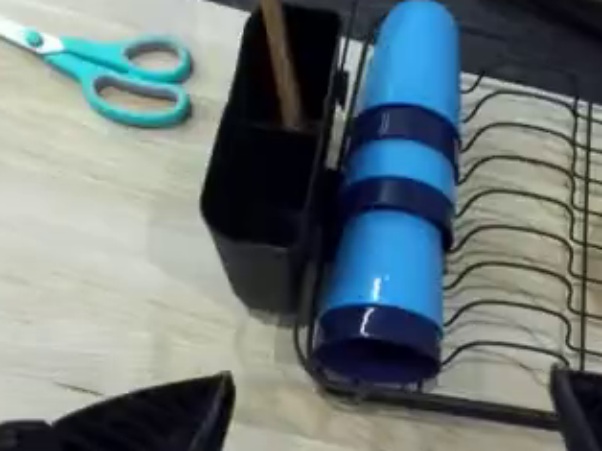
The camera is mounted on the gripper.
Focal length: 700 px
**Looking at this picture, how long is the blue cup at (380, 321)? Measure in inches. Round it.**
About 4 in.

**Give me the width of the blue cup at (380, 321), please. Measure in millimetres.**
About 65 mm.

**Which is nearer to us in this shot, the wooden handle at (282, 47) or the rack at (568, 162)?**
The wooden handle.

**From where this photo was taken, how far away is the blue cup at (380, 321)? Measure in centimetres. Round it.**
About 38 cm.

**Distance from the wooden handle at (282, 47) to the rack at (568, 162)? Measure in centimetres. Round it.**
About 25 cm.

